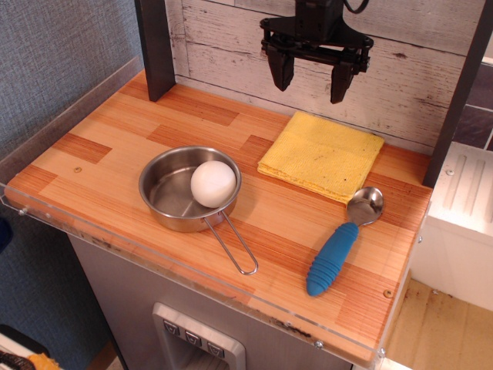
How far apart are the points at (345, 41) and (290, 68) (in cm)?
7.6
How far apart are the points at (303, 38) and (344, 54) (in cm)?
3.9
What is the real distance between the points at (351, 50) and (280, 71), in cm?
7.2
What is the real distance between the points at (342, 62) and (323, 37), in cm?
2.8
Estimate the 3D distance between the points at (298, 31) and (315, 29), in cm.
1.7
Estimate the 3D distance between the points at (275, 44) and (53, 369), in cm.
32.0
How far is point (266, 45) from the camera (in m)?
0.45
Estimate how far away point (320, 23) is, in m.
0.39
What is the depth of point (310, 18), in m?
0.40
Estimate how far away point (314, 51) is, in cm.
42.9
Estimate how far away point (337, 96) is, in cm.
44.4
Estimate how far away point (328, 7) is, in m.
0.39
